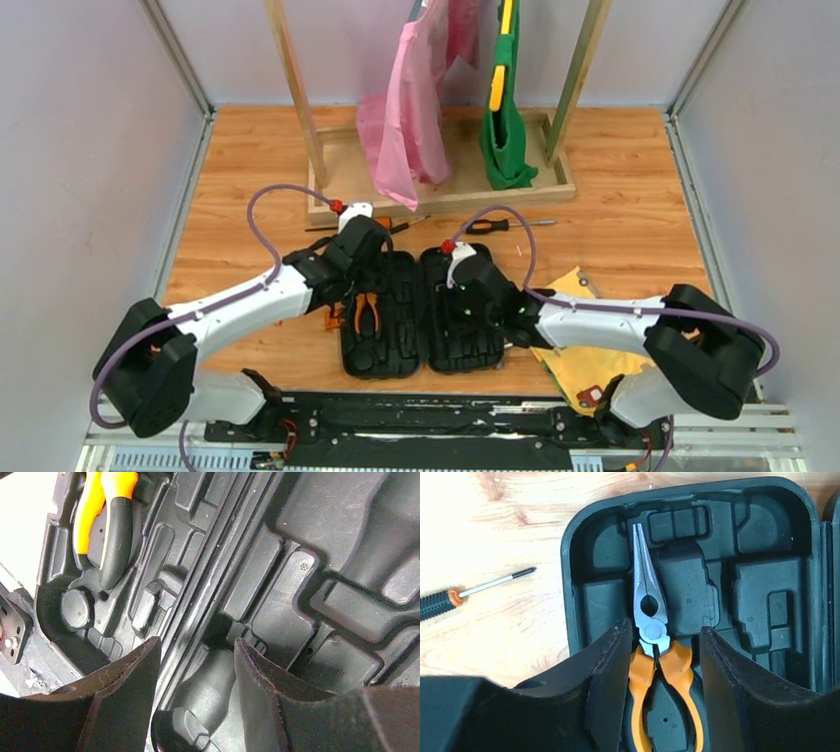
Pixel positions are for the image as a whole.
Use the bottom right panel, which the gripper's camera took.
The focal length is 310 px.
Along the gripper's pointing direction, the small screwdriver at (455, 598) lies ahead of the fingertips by 32 millimetres.
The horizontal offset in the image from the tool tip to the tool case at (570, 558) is 50 millimetres left.
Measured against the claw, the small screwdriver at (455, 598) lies left.
